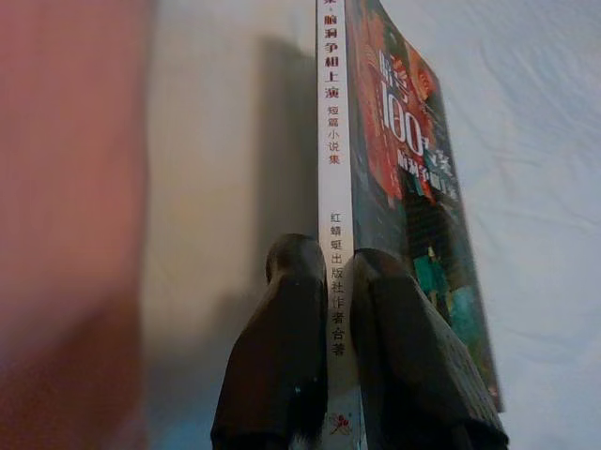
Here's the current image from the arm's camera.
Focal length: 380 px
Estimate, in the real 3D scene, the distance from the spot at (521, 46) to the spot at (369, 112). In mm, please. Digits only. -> 258
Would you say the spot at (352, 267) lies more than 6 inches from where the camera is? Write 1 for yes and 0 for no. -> 0
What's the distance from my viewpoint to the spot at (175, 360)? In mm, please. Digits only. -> 132
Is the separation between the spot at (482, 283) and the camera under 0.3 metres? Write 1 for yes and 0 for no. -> 1
